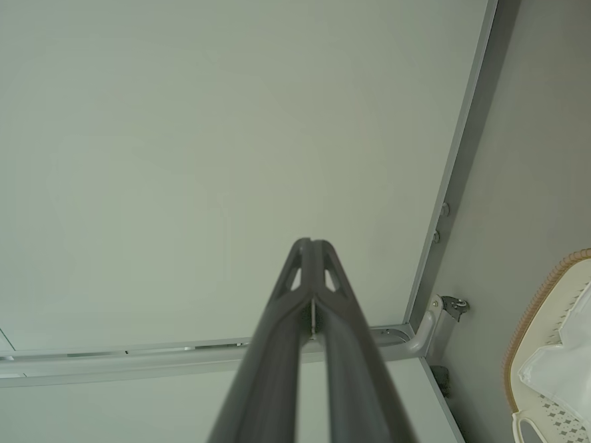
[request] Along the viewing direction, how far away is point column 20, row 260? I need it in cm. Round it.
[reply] ~78 centimetres.
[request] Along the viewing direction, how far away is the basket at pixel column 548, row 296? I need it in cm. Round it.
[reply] ~41 centimetres.
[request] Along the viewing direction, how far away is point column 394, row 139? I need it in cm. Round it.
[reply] ~71 centimetres.
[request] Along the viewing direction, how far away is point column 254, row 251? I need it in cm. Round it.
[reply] ~83 centimetres.
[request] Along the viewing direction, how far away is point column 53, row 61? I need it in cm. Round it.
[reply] ~57 centimetres.
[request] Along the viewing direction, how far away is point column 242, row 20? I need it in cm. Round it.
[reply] ~58 centimetres.
